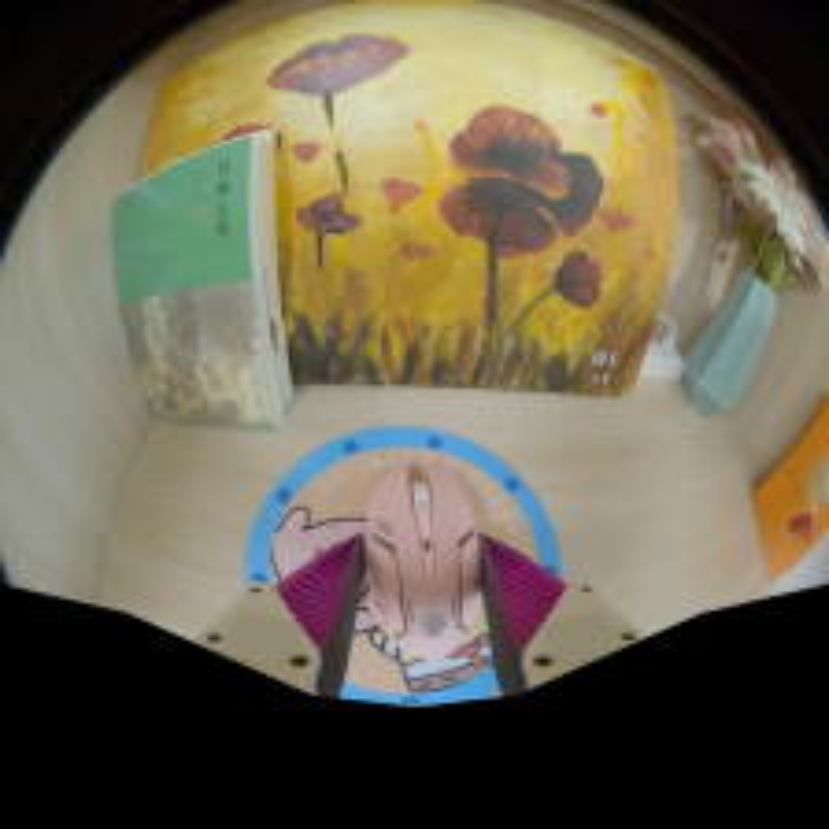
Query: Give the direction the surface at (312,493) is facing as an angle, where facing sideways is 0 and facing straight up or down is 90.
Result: about 89°
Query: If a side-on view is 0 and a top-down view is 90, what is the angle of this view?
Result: about 50°
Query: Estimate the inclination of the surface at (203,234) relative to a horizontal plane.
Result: about 77°
